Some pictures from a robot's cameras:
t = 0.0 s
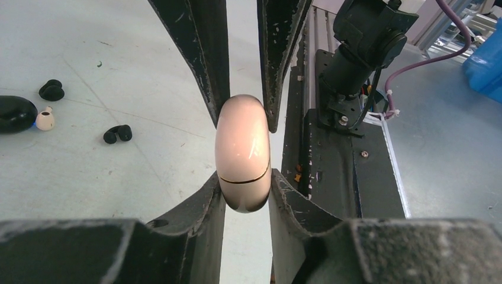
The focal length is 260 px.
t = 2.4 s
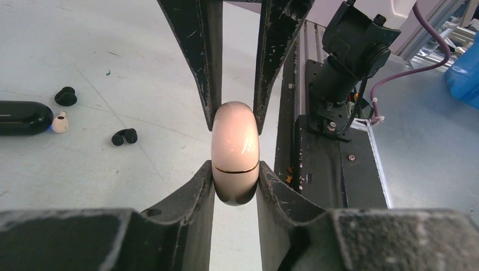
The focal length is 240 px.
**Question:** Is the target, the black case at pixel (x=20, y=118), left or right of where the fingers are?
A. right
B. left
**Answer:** B

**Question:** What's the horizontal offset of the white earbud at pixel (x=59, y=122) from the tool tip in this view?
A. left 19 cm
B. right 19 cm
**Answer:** A

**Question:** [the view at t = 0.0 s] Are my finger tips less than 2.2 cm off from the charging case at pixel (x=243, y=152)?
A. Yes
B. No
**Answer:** B

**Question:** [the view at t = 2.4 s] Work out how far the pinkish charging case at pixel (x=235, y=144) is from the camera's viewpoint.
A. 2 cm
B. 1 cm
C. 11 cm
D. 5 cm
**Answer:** C

